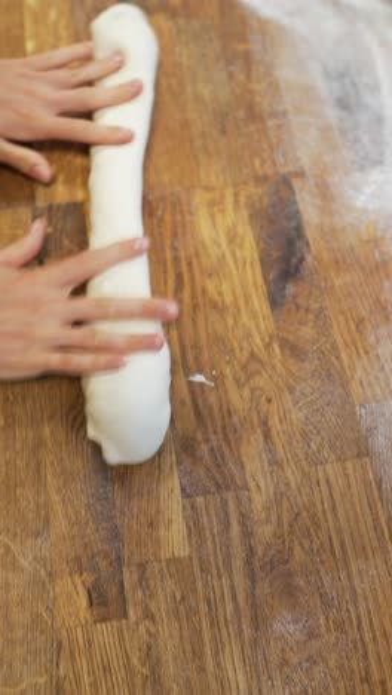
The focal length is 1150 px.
> What is the distance between the white dough at pixel (115, 219) and the spot at (192, 158), measured point to point, in inches?
Going straight from the white dough at pixel (115, 219) to the spot at (192, 158) covers 4.4 in.
> Find the depth of the white dough at pixel (115, 219). (Unit: inches)
By my estimate, the white dough at pixel (115, 219) is 32.7 in from the camera.
> Any idea how far the spot at (92, 336) is from the spot at (155, 158), in inches?
The distance separating the spot at (92, 336) and the spot at (155, 158) is roughly 7.5 in.
> I want to know how far the spot at (192, 158) is from the camera. (Unit: inches)
Measured from the camera, the spot at (192, 158) is 35.7 in away.
> From where the camera is, is the spot at (92, 336) the more distant one compared to the spot at (155, 158)? Answer yes or no.
no
> The spot at (254, 79) is how far from the camera, in inches?
From the viewpoint of this photo, the spot at (254, 79) is 37.3 in away.
